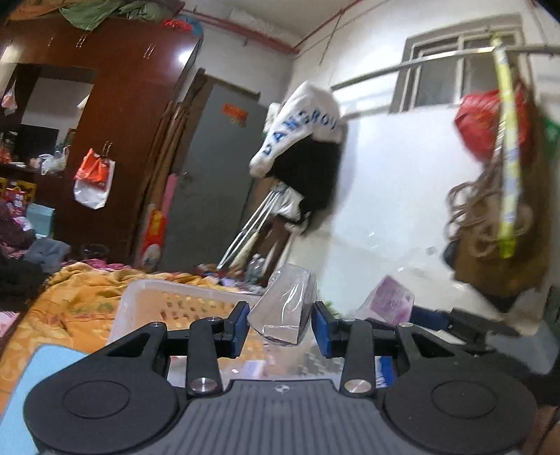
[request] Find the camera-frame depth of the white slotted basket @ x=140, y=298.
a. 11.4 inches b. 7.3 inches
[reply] a.
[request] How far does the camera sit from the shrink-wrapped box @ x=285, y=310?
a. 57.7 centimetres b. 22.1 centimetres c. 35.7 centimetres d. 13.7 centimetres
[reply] d.
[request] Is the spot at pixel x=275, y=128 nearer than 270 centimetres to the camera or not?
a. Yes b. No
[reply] a.
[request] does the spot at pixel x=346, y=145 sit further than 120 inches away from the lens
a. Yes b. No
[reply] b.
